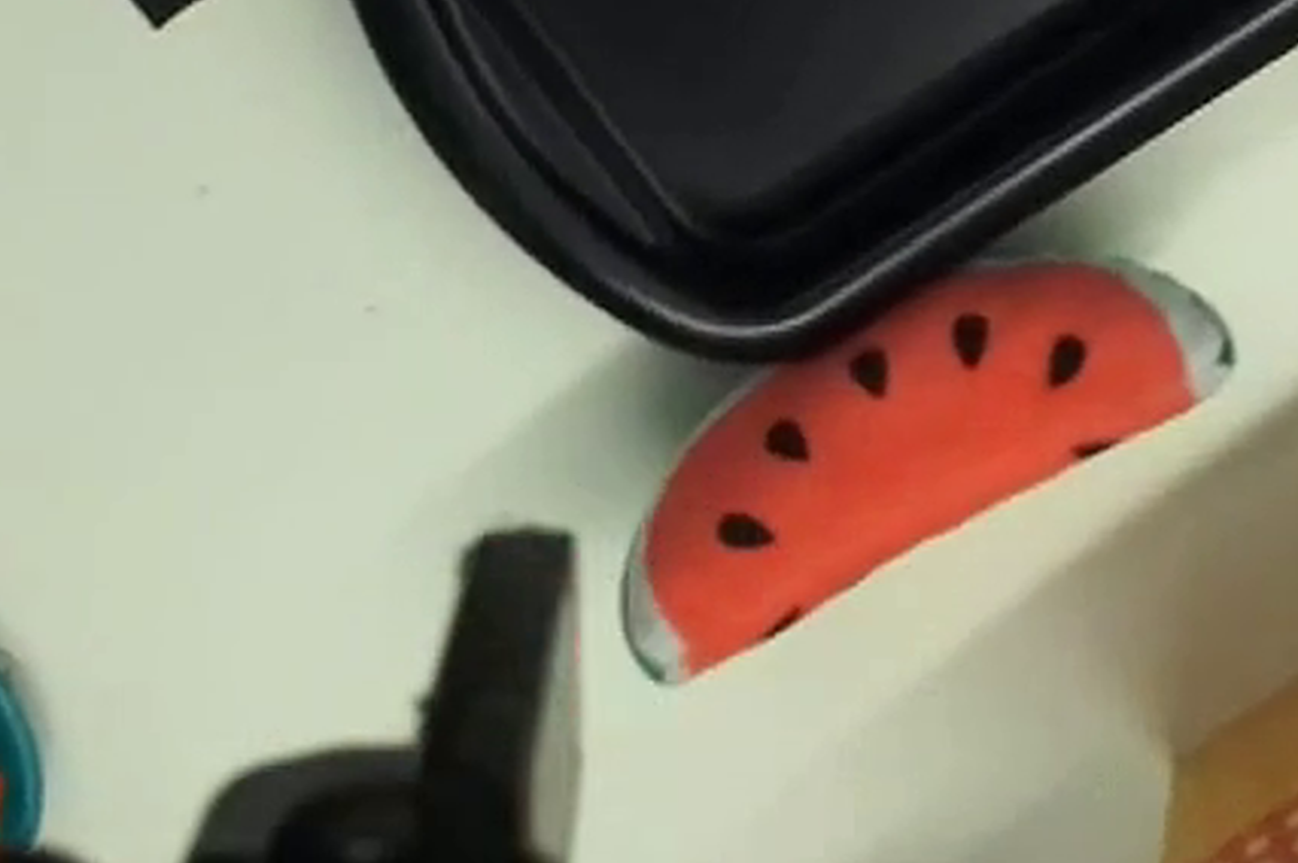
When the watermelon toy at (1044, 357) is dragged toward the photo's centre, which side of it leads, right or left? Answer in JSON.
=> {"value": "left"}
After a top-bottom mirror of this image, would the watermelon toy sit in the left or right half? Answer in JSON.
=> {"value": "right"}
